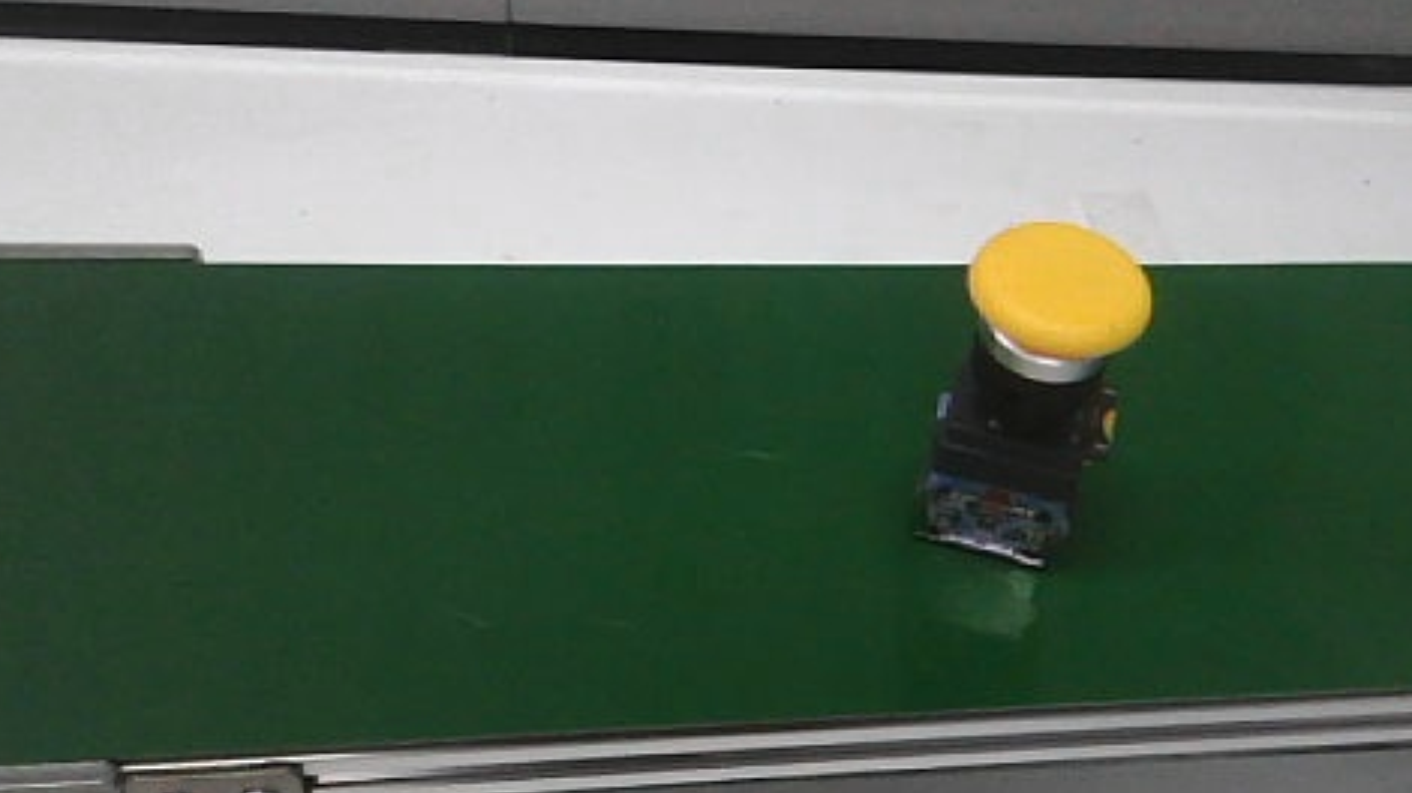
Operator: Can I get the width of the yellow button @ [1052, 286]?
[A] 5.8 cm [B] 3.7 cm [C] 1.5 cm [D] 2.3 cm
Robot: [B]
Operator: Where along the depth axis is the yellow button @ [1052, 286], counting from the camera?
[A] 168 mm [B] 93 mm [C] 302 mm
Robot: [C]
